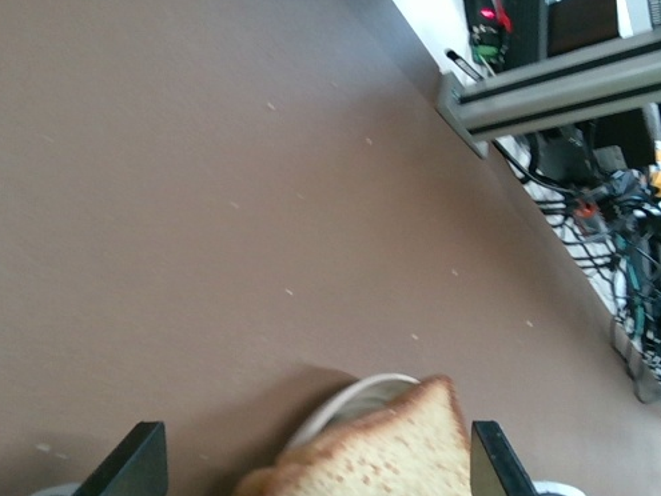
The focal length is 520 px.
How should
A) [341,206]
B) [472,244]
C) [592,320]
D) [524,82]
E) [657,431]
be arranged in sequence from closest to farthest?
[341,206] < [524,82] < [472,244] < [592,320] < [657,431]

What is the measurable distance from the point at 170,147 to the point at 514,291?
1.324ft

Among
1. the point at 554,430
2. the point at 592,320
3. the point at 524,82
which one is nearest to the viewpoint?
the point at 524,82

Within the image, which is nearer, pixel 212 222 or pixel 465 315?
pixel 212 222

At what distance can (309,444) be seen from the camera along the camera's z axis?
0.723 ft

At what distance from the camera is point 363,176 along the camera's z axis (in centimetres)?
32.8

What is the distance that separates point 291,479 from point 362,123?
0.220 meters

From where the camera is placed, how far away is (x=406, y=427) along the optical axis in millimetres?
248

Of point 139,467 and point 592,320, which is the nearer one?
point 139,467

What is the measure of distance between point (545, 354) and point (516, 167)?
0.701 ft

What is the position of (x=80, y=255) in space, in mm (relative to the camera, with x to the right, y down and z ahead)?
(-88, 3, 187)

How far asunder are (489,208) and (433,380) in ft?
0.841

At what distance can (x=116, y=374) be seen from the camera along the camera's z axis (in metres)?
0.193

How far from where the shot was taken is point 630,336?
99.6 cm

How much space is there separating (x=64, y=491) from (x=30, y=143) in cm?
11.5

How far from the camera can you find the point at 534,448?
0.518 meters

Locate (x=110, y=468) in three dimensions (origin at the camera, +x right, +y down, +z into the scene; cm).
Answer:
(-5.2, 5.2, 12.5)

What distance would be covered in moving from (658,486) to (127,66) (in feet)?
4.360

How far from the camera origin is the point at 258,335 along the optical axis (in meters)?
0.248

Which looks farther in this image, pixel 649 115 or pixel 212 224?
pixel 649 115

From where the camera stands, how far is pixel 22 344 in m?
0.169

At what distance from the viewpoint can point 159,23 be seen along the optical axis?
0.725 feet

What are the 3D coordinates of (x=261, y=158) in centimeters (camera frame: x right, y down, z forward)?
(-3.4, -4.5, 26.0)
